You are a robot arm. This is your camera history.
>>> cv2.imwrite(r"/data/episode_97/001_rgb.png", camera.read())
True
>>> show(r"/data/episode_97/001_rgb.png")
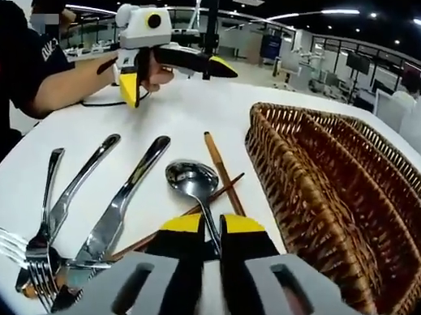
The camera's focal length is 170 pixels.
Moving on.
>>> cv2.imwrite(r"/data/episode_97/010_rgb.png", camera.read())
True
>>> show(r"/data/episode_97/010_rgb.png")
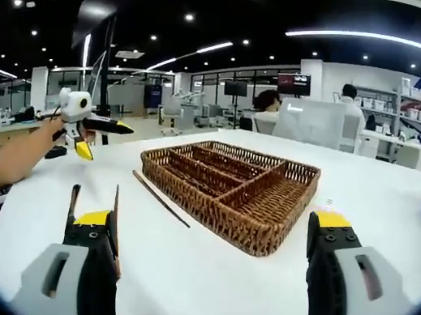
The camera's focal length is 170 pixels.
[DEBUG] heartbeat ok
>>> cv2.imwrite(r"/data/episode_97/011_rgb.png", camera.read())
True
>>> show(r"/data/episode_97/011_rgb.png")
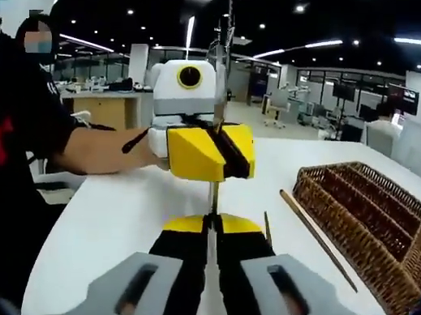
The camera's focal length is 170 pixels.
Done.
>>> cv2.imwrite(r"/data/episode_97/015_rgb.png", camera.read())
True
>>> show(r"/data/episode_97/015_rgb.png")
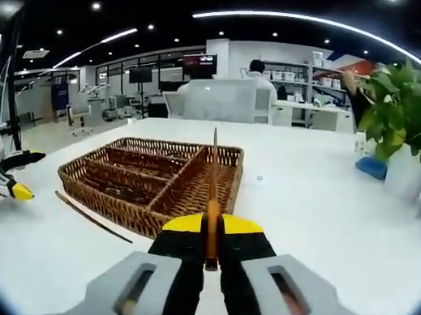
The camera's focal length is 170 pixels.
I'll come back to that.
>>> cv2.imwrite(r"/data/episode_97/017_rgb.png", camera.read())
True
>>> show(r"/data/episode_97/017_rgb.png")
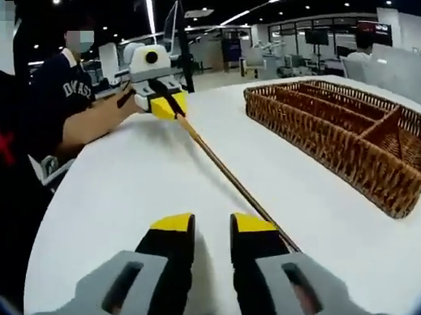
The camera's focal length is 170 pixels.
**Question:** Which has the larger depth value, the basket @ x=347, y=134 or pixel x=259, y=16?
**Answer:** Pixel x=259, y=16

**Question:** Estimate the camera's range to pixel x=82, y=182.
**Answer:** Approximately 21.5 cm

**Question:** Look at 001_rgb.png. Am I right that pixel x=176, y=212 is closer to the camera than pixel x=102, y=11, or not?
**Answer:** Yes

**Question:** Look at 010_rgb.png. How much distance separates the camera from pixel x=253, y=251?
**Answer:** Approximately 18.7 cm

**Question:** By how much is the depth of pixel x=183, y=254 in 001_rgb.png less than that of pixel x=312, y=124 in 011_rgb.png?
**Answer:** 438.8 cm

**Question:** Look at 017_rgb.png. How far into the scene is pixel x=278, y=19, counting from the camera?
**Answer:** Approximately 419.1 cm

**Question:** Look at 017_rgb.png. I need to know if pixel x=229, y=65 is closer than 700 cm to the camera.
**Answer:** Yes

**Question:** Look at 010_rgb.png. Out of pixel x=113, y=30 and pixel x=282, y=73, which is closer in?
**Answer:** Pixel x=113, y=30

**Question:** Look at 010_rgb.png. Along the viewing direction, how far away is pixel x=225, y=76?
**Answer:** Approximately 535.1 cm

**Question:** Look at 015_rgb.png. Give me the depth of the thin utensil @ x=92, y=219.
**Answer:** Approximately 22.3 cm

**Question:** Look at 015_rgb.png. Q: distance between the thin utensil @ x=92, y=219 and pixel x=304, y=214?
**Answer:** Approximately 35.7 cm

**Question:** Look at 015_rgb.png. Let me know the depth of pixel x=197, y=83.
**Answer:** Approximately 105.8 cm

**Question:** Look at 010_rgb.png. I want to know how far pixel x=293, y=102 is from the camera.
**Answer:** Approximately 99.8 cm

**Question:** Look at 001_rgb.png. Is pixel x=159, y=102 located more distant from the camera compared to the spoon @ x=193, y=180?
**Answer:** Yes

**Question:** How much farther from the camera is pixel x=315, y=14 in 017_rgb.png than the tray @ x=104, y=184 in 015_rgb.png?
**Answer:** 289.5 cm

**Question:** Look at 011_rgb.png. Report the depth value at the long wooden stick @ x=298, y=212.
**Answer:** Approximately 24.1 cm

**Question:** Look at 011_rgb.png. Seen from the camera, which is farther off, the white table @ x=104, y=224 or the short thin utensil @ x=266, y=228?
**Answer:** The short thin utensil

